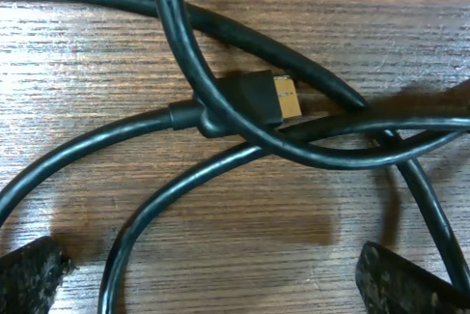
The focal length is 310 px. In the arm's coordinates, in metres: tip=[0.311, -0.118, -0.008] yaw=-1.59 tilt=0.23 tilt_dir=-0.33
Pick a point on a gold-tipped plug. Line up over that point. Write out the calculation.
Gold-tipped plug: at (275, 96)
Where the gripper would land: (208, 243)
Gap right in the picture ≈ 0.016 m
Gap up in the picture ≈ 0.048 m
Picture right, in the arm's axes = (cos(yaw), sin(yaw)) = (cos(-1.59), sin(-1.59)) = (-0.019, -1.000)
Picture up, in the arm's axes = (-sin(yaw), cos(yaw)) = (1.000, -0.019)
Move = gap right · picture right + gap up · picture up = 0.016 · (-0.019, -1.000) + 0.048 · (1.000, -0.019) = (0.048, -0.017) m
New position = tip + move = (0.311, -0.118) + (0.048, -0.017) = (0.359, -0.135) m
Distance to move = √(0.048² + (-0.017)²) = 0.051 m
Lined up to begin with (within 0.02 m)? 0.051 ≥ 0.02, so no
